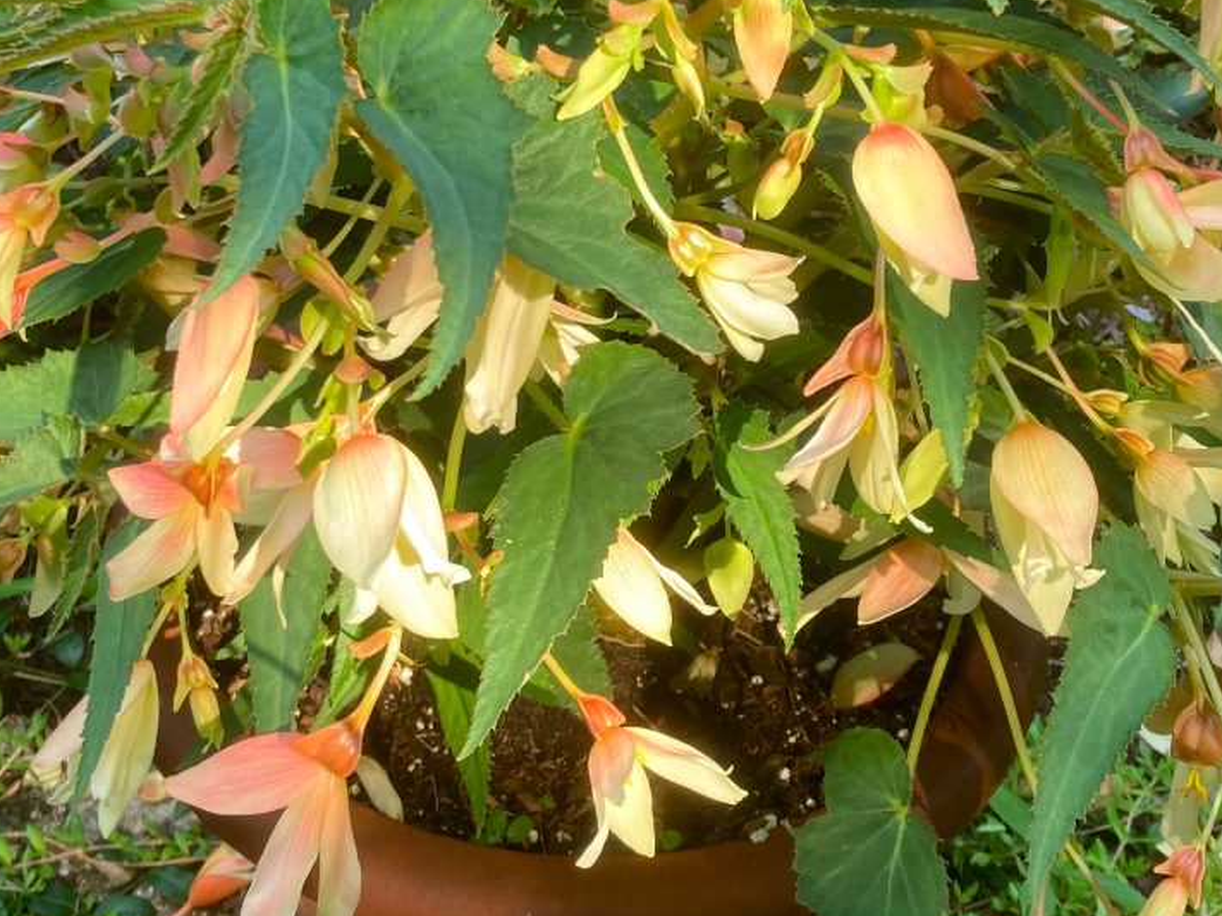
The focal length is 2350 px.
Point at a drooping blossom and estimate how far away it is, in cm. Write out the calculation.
Location: (193, 459)
Endpoints: (162, 583), (241, 277)
Span in pixels = sqrt((241 - 162)**2 + (583 - 277)**2) = 316 px
Actual span ~ 8.9 cm
Depth = focal length * actual span / span in pixels = 2350 * 8.9 / 316 = 66.2 cm
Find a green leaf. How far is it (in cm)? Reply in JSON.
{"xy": [447, 140], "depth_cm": 60.7}
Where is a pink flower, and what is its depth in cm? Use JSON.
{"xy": [296, 827], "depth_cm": 69.1}
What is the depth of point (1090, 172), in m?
0.711
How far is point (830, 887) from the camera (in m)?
0.806
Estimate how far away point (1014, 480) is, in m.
0.712
